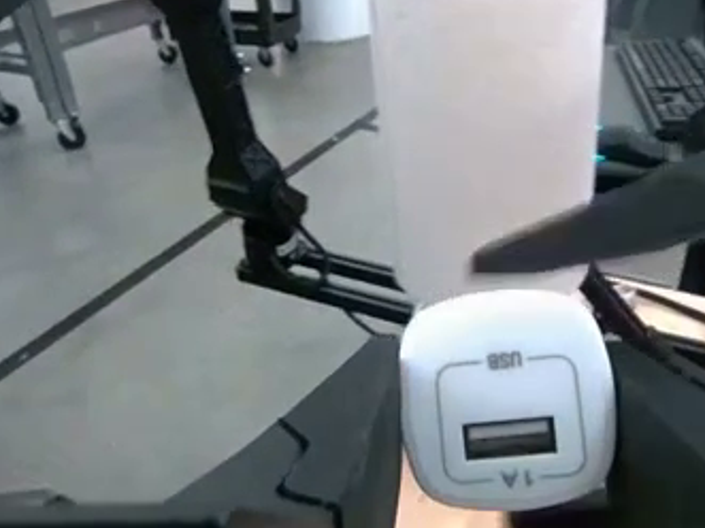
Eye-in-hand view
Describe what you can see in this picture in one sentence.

A white USB charger is held close to the camera between dark gripper fingers, with a black jointed arm, a grey floor, wheeled furniture and part of a keyboard in the background.

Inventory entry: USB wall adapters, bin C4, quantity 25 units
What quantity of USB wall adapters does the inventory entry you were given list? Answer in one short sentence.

The entry lists 25 units.

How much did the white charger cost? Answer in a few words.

Can't tell from the photo.

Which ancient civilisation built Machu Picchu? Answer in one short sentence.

Machu Picchu was built by the Inca.

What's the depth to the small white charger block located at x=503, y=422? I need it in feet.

0.3 feet.

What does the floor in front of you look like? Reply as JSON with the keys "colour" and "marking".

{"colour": "grey", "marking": "dark line"}

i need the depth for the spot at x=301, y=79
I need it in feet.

14.0 feet.

